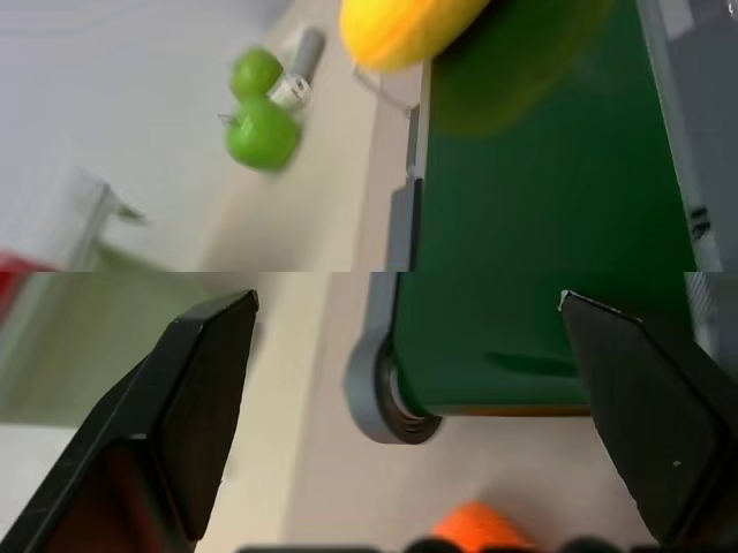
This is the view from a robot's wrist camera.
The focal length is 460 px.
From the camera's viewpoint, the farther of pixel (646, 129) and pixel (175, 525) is pixel (646, 129).
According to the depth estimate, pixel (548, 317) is 4 in from the camera.
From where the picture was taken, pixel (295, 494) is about 9 in away.
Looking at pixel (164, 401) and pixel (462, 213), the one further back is pixel (462, 213).
